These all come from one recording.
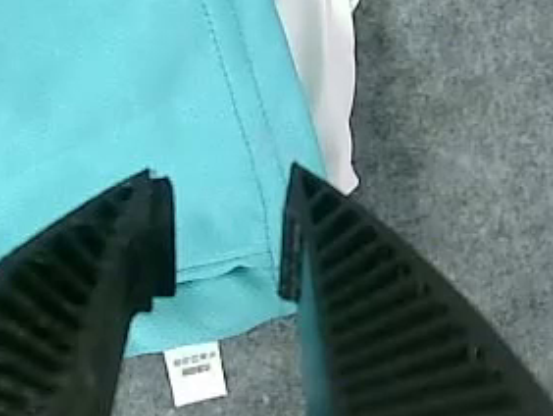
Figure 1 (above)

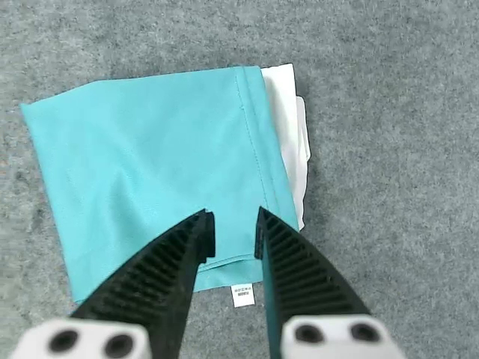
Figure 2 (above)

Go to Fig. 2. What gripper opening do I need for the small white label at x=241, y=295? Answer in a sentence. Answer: I'd put it at 1.4 cm.
